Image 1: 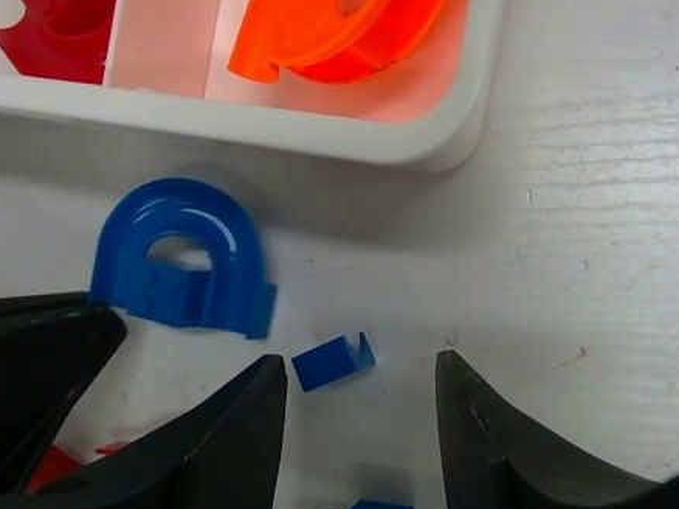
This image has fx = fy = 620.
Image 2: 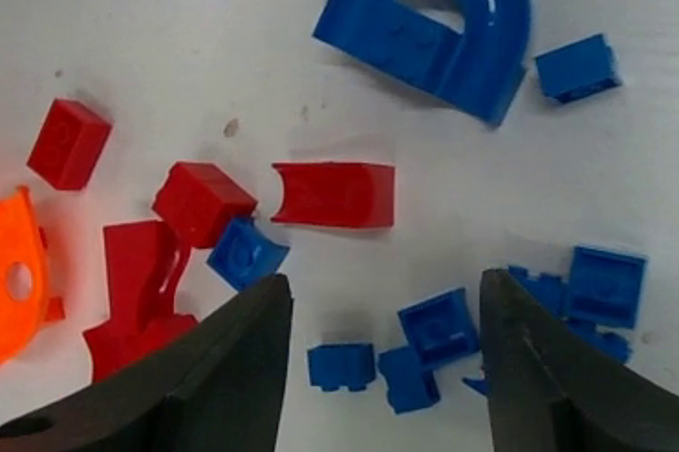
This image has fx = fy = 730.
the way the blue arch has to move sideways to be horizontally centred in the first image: right.
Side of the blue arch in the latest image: right.
